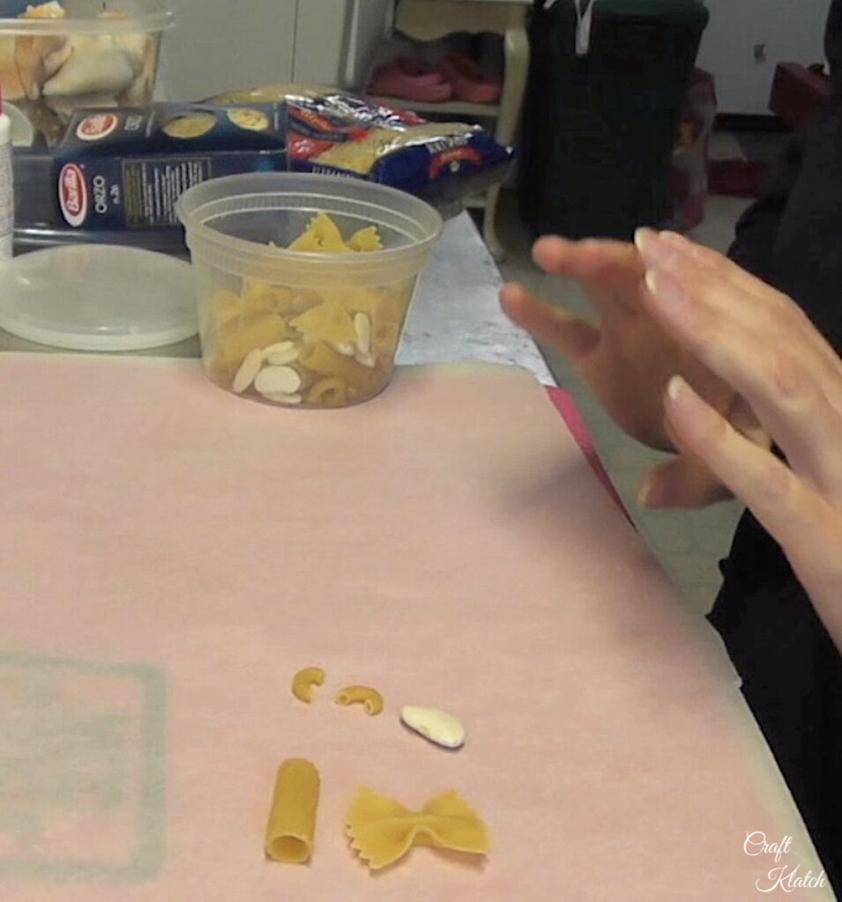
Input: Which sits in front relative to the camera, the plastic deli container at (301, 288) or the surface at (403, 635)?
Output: the surface at (403, 635)
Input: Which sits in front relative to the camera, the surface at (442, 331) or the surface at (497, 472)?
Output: the surface at (497, 472)
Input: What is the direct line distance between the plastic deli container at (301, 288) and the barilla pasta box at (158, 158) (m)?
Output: roughly 0.147 m
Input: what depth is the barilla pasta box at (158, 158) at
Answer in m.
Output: roughly 0.997 m
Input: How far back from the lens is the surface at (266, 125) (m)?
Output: roughly 1.019 m
